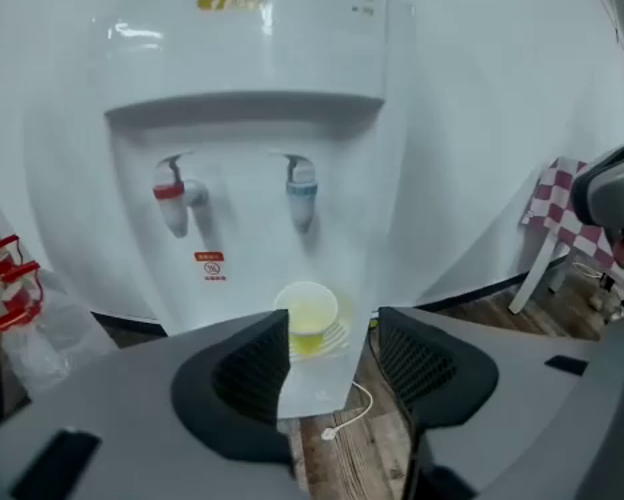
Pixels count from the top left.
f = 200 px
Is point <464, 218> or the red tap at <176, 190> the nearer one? red tap at <176, 190>
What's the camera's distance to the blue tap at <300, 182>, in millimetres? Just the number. 137
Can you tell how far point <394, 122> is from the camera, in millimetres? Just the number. 128
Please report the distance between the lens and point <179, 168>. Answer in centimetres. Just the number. 13.2
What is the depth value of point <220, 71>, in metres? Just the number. 0.092
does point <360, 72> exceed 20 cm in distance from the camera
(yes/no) no
